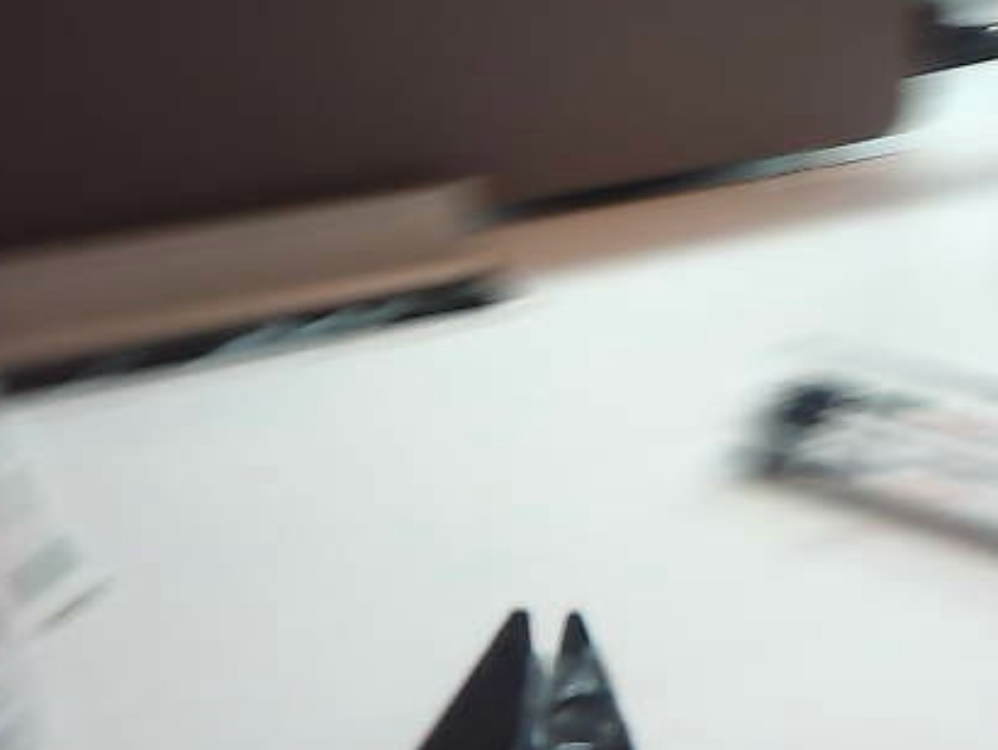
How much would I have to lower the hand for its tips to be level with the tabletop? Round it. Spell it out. Twenty-four centimetres.
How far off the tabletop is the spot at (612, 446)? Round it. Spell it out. Zero centimetres.
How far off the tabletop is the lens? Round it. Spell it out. Thirty-one centimetres.
